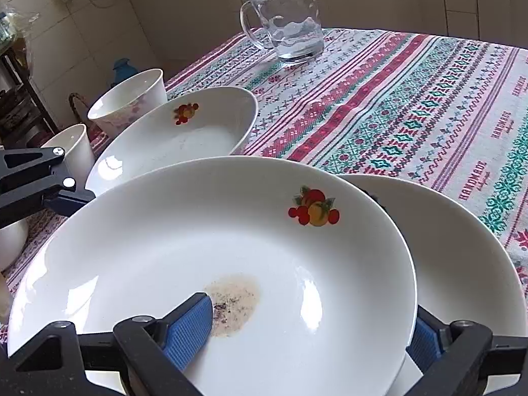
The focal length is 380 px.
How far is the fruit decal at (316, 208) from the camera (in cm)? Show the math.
True size ≈ 1.6 cm
Opposite edges: (309, 224), (323, 193)
Apparent size = √((323 − 309)² + (224 − 193)²) = 34 px
Distance = focal length × true size / apparent size = 380 × 1.6 / 34 = 17.9 cm
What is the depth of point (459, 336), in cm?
9.3
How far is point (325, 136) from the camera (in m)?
0.319
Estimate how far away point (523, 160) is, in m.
0.235
